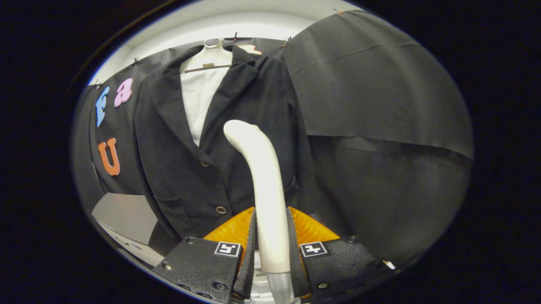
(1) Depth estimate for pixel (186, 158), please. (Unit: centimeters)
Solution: I'd say 21.9 cm.
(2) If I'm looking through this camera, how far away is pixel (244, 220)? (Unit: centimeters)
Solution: The depth is 10.9 cm.
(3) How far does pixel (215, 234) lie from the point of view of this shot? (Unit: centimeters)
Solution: Roughly 8.0 cm.
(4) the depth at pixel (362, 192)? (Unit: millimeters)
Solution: 418 mm or so.
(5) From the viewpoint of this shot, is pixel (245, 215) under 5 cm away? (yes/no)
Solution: No.
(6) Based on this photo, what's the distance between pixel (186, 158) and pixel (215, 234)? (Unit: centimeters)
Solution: The distance is about 19.4 cm.
